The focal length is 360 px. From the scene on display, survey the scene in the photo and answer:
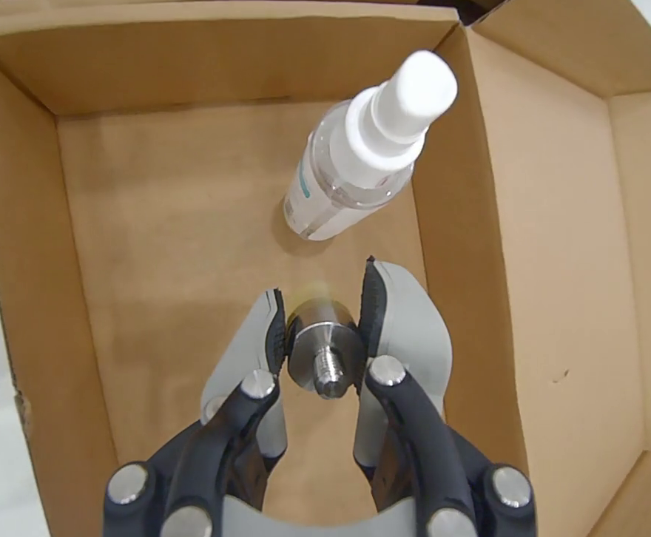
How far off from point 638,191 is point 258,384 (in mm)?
366

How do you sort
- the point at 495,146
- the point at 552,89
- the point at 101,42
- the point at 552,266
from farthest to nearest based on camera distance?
the point at 552,89, the point at 552,266, the point at 495,146, the point at 101,42

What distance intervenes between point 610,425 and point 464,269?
18.3cm

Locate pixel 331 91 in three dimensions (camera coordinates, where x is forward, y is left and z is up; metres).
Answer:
(0.223, -0.002, 0.108)

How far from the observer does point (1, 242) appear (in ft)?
0.44

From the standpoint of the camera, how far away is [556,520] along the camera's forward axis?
18.9 centimetres

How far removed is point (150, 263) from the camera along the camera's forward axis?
0.20 m

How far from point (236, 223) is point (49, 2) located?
4.81 inches

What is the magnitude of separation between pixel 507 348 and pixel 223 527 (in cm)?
16.9

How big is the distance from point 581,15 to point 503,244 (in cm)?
13.6

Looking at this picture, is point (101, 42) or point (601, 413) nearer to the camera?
point (101, 42)

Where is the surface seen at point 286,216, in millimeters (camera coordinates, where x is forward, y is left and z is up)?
(212, 24, 30)

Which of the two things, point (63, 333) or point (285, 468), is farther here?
point (285, 468)

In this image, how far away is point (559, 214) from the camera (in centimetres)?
21.7

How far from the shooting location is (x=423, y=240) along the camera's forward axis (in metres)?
0.24

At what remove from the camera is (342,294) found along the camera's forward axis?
226 mm

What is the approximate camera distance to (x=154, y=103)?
202mm

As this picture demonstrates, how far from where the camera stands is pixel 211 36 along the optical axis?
16.3 centimetres

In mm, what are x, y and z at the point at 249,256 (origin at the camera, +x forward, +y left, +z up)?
(214, 46, 7)

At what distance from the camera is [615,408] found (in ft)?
0.83

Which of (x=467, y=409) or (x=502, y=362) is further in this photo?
(x=467, y=409)

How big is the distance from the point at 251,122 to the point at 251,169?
0.093 ft

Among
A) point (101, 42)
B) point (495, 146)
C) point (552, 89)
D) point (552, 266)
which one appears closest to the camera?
point (101, 42)
